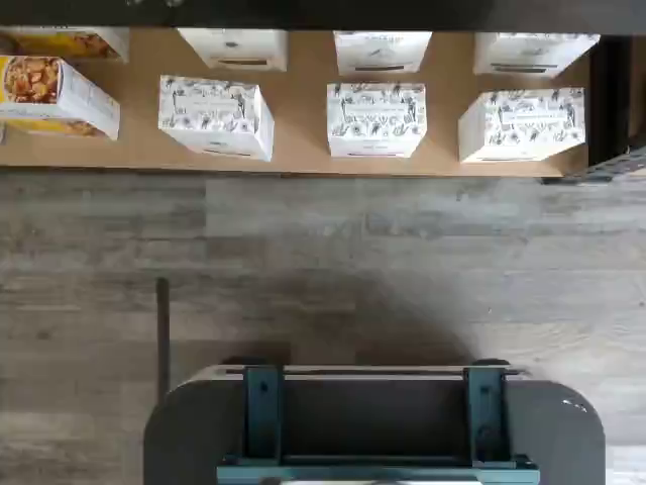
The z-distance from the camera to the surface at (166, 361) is 1012 millimeters.
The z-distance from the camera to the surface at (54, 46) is 881 millimeters.
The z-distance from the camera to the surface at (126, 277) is 1013 millimeters.
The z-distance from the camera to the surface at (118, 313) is 1014 millimeters.
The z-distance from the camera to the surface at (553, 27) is 351 millimeters.
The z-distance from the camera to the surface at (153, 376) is 1013 millimeters.
